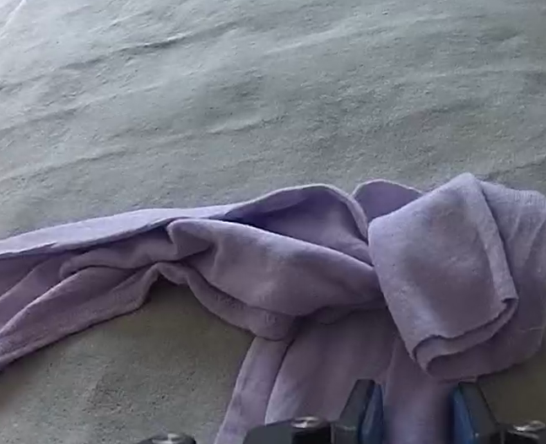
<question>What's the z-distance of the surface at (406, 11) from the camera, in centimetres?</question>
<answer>33</answer>
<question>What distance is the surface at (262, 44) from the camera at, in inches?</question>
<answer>14</answer>
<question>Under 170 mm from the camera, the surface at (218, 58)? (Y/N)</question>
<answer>N</answer>
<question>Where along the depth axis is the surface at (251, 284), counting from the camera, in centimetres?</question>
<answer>18</answer>
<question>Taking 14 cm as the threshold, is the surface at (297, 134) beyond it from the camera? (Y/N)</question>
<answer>Y</answer>
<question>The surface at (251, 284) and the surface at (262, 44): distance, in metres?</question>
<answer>0.21</answer>
